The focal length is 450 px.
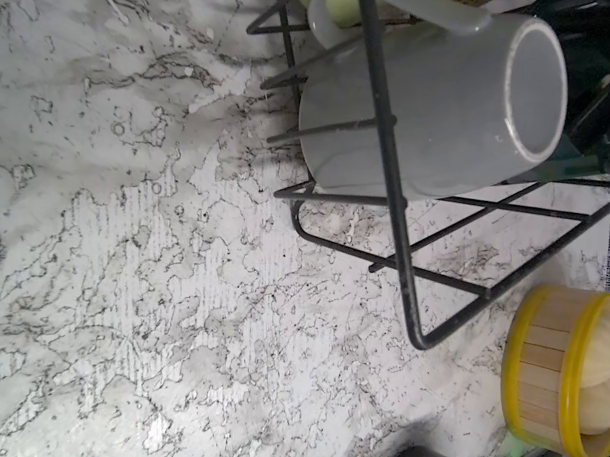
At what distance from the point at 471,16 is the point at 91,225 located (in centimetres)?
17.9

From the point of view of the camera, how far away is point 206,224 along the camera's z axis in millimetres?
236

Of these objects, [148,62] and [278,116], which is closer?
[148,62]

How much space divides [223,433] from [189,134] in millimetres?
156

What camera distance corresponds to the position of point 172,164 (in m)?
0.223

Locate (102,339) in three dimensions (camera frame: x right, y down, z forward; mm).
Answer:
(-96, 49, 200)

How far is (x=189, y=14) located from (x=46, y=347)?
0.540 ft

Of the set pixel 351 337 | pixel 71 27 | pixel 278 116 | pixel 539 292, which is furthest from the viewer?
pixel 539 292

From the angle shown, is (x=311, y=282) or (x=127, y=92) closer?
(x=127, y=92)

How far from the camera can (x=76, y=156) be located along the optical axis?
7.55 inches

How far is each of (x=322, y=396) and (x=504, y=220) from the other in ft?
0.856

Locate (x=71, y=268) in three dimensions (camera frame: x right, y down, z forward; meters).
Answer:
(-0.105, 0.017, 0.191)

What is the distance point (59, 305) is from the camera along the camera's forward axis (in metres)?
0.187

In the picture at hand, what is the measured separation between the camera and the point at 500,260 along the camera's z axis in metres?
0.450

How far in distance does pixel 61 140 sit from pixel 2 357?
0.090 m

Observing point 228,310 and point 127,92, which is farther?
point 228,310

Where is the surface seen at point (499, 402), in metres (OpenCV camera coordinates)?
(0.191, 0.164, 0.460)

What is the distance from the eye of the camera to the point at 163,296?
0.221 metres

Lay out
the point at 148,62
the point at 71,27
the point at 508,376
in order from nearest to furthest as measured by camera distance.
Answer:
the point at 71,27 → the point at 148,62 → the point at 508,376

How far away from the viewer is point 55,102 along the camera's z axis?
186 mm

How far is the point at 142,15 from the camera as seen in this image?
0.211 meters

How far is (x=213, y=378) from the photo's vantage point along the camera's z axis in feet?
0.790

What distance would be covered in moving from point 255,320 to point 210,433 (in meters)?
0.064
